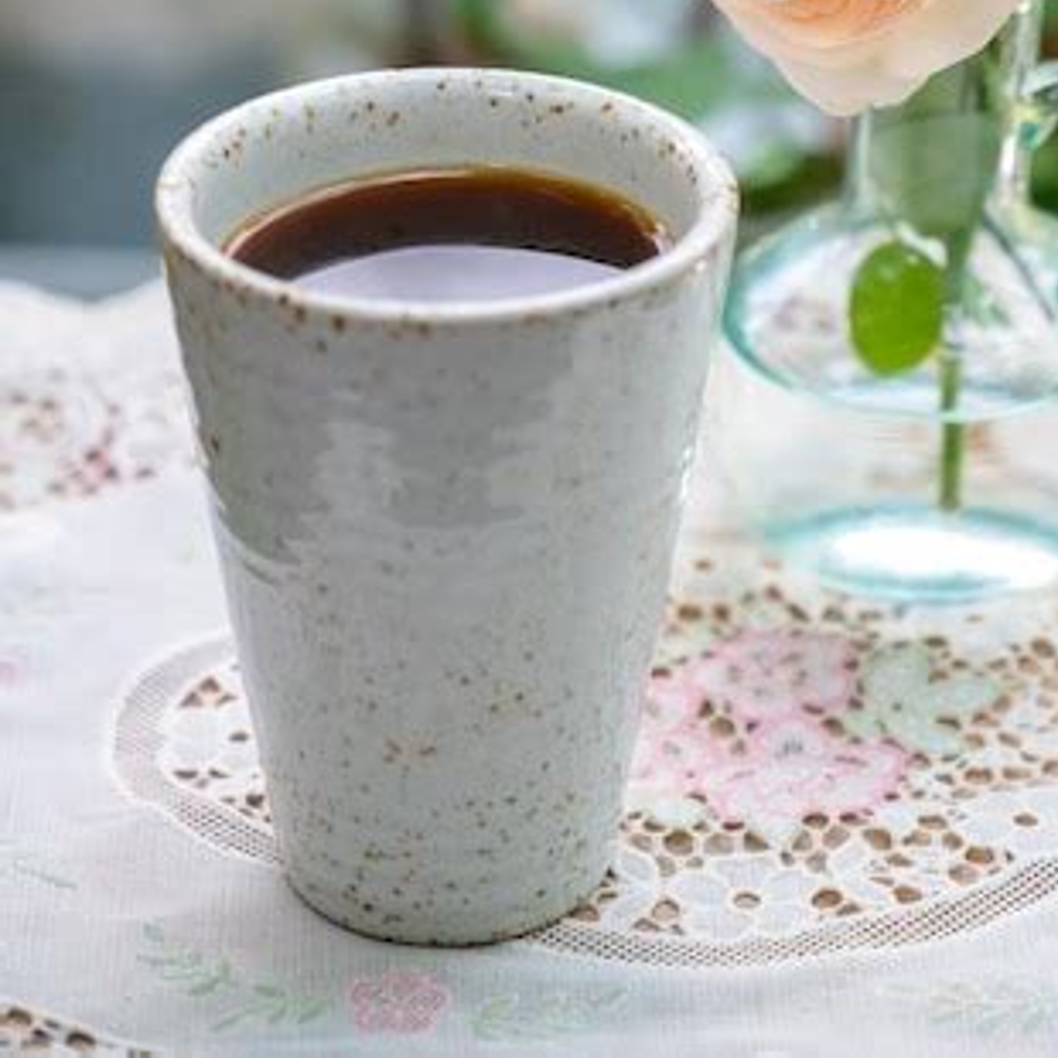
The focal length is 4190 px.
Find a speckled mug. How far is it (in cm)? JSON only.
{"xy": [445, 499], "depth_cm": 61.7}
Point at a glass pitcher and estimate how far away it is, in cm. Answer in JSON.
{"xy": [1001, 356], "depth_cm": 75.2}
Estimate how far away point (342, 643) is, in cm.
63.3
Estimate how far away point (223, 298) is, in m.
0.614
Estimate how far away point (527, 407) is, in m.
0.612
